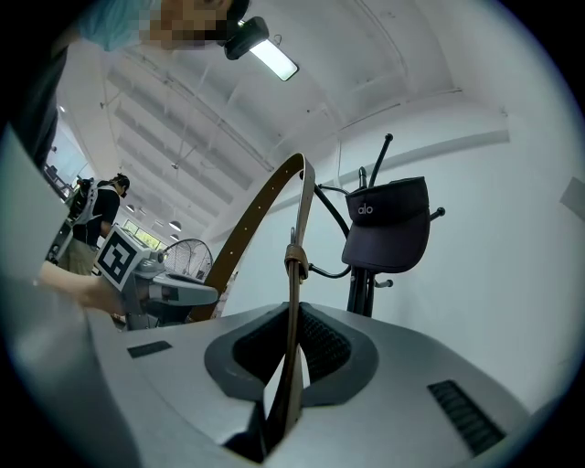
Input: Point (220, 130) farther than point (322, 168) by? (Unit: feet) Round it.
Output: 3 feet
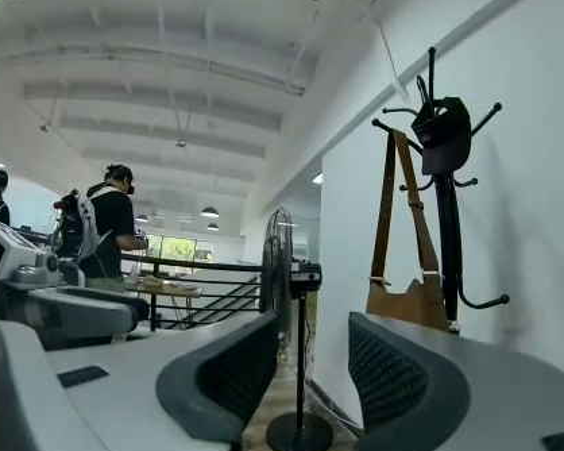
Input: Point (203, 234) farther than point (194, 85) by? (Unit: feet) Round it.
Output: 7 feet
